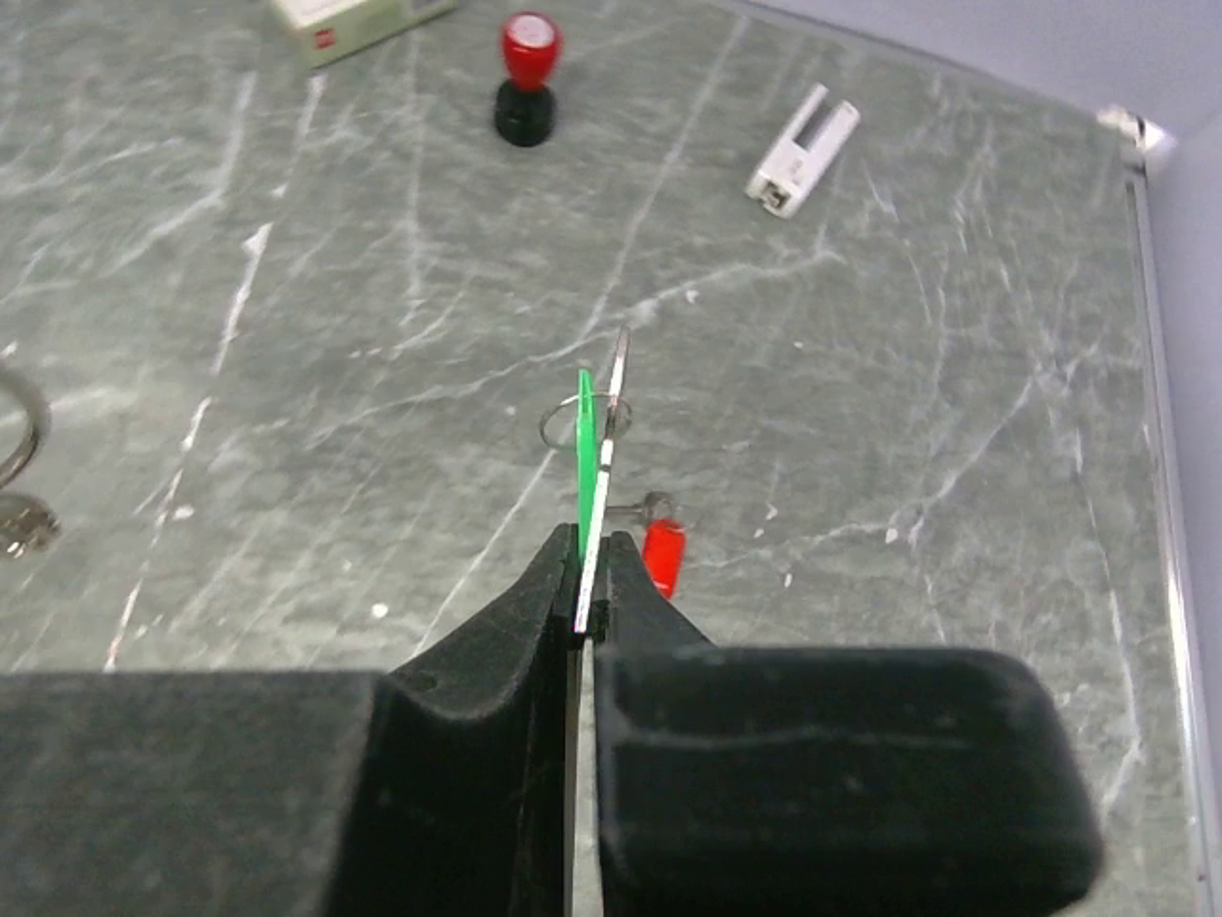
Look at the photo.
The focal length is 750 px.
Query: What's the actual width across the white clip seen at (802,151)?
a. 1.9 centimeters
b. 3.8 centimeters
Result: b.
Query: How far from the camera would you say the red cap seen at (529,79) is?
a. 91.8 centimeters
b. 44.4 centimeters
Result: b.
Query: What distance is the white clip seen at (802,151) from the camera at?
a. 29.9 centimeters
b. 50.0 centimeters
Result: b.
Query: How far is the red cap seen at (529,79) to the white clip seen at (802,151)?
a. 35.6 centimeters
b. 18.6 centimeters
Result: b.
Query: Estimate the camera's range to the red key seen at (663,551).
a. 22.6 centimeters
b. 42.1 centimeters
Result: b.
